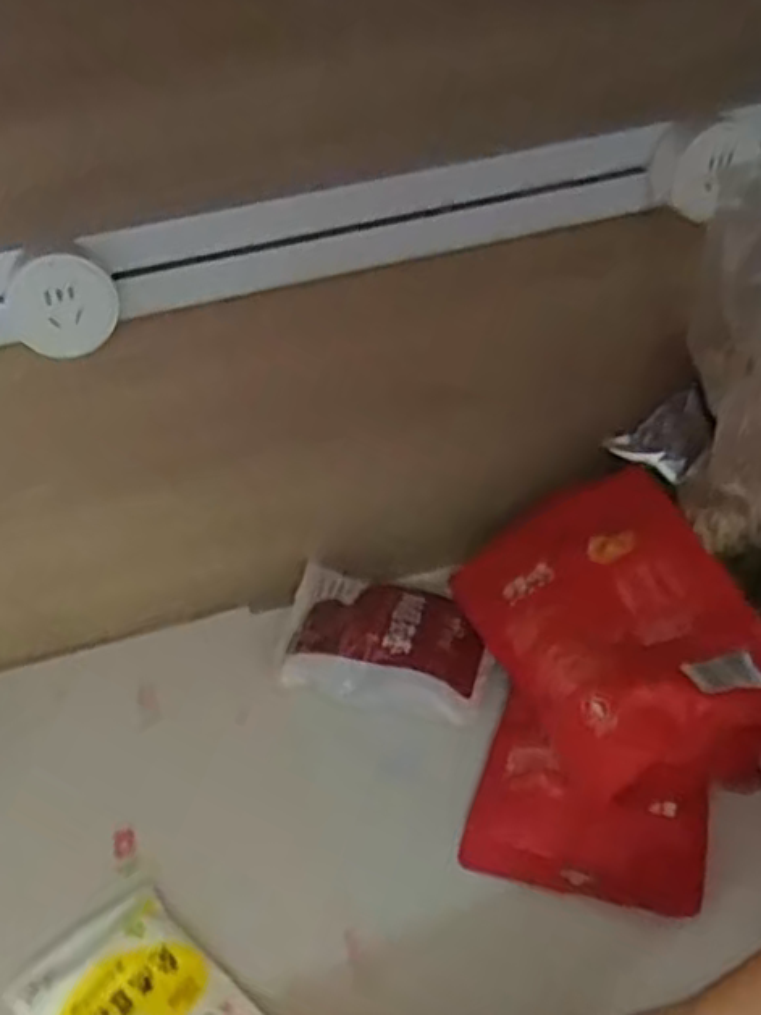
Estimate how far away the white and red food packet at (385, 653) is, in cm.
66.7
